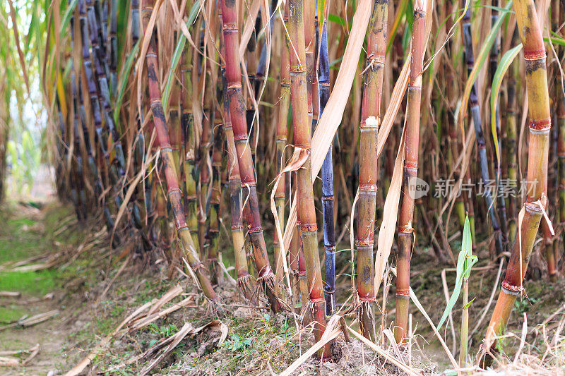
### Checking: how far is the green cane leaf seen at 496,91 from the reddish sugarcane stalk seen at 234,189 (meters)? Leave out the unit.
0.83

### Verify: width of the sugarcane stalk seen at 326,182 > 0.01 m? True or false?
True

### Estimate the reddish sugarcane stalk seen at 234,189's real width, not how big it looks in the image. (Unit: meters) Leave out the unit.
0.03

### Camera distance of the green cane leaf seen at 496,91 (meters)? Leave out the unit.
1.75

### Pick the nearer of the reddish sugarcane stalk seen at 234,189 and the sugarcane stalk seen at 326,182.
sugarcane stalk

